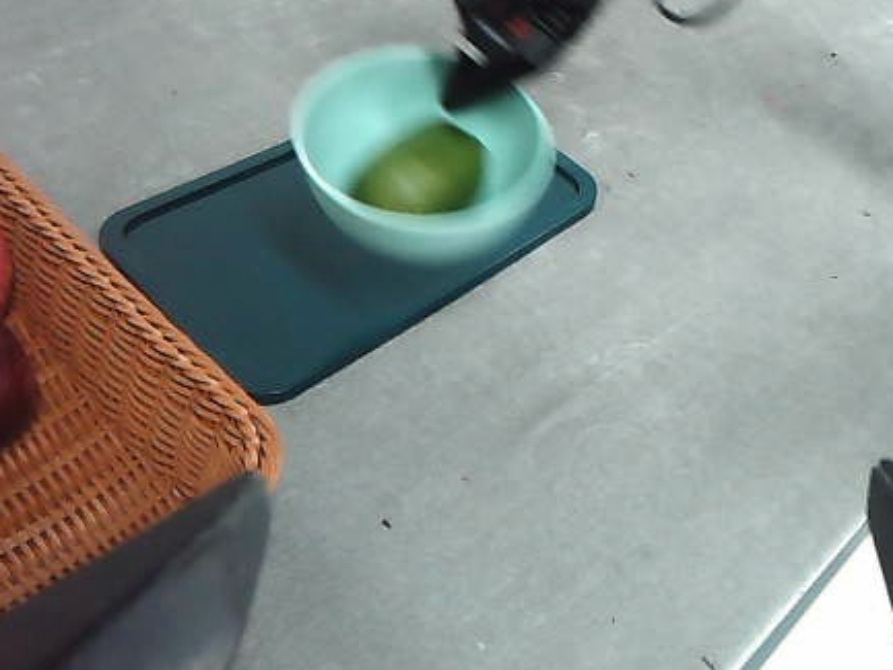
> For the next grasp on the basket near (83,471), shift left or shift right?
left
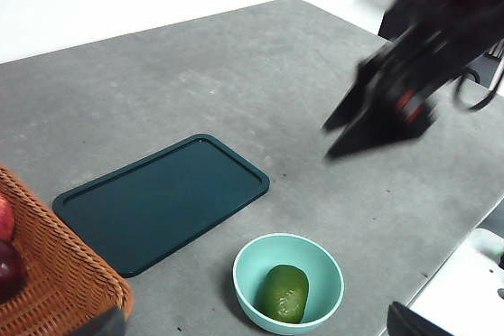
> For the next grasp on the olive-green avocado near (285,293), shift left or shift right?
right
